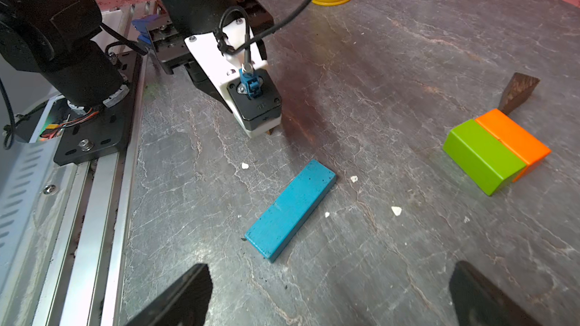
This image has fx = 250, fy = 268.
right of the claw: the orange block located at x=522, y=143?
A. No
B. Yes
B
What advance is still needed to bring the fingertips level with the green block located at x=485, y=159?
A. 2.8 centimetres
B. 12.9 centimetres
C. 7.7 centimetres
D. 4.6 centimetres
B
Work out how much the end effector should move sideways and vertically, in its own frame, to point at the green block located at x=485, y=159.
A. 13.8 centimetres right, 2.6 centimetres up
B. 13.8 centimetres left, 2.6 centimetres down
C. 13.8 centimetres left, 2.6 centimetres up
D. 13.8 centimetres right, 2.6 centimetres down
D
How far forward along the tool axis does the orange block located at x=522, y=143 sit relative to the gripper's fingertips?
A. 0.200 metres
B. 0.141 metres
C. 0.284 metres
B
